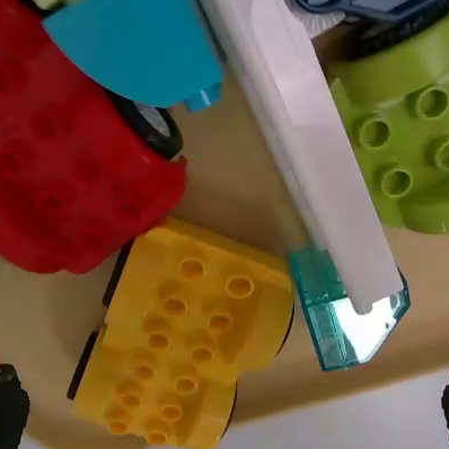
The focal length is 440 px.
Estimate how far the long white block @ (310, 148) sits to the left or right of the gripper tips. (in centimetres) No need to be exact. right 2 centimetres
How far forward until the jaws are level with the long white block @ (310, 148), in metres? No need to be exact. around 0.04 metres
